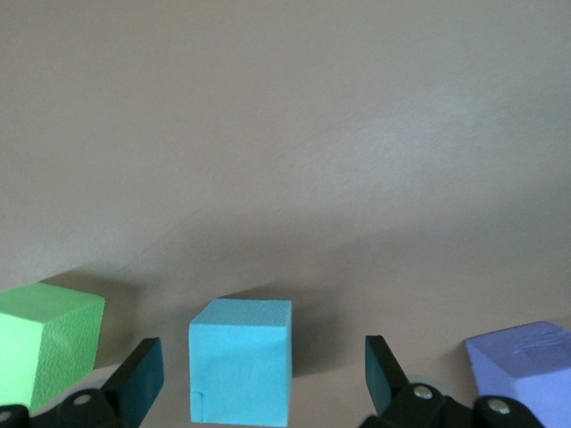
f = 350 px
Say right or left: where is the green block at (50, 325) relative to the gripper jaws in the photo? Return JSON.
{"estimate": "left"}
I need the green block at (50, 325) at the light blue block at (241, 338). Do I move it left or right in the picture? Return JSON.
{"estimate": "right"}
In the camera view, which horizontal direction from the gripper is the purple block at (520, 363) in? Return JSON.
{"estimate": "right"}
